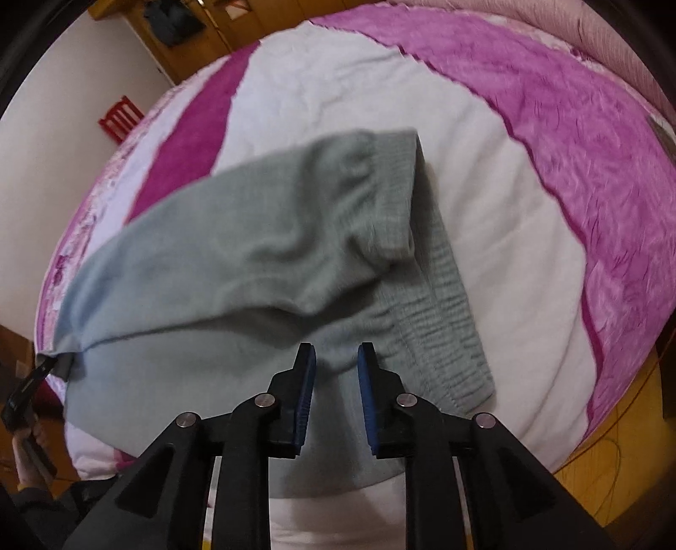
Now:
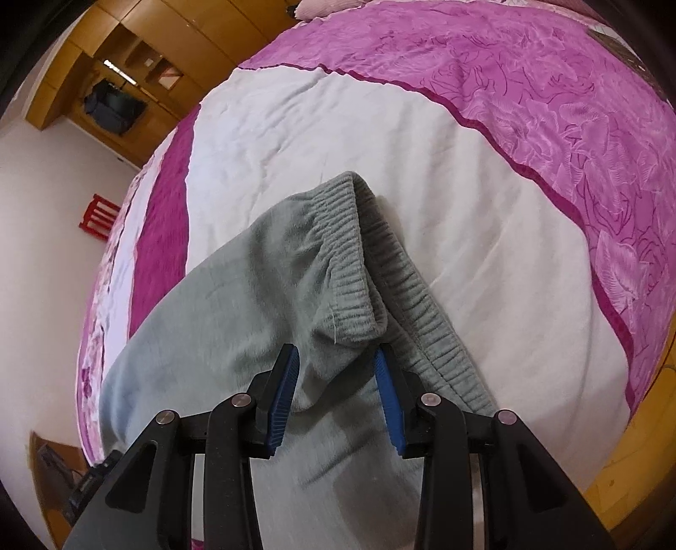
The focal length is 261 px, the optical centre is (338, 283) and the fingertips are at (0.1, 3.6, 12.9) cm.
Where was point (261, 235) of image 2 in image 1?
[317, 150]
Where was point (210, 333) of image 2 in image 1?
[230, 225]
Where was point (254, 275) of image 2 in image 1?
[300, 181]
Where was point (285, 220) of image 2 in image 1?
[346, 144]
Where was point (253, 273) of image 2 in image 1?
[299, 179]
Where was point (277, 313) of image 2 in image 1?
[309, 220]
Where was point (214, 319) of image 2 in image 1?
[238, 214]
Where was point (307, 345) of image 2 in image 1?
[333, 253]
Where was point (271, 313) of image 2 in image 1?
[304, 218]
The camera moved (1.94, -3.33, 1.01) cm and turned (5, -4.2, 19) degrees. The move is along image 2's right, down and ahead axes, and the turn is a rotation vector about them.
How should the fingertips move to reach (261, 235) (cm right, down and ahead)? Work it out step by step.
In image 1: (317, 150)
Lens distortion: too large to triangulate
Depth by eye ≈ 14.5 cm
Right of the camera ≈ -4.5 cm
Down from the camera ≈ -2.8 cm
Offset = (right, down, depth) − fingertips = (-4.5, -2.8, 14.5) − (0.1, 3.6, 12.9) = (-4.6, -6.4, 1.6) cm
If I closed now, would that point be between the fingertips? no
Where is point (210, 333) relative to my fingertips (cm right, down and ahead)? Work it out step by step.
In image 1: (230, 225)
Lens distortion: too large to triangulate
Depth by eye ≈ 15.8 cm
Right of the camera ≈ -8.6 cm
Down from the camera ≈ 3.3 cm
Offset = (right, down, depth) − fingertips = (-8.6, 3.3, 15.8) − (0.1, 3.6, 12.9) = (-8.7, -0.3, 2.9) cm
If I closed now, would that point be between the fingertips? no
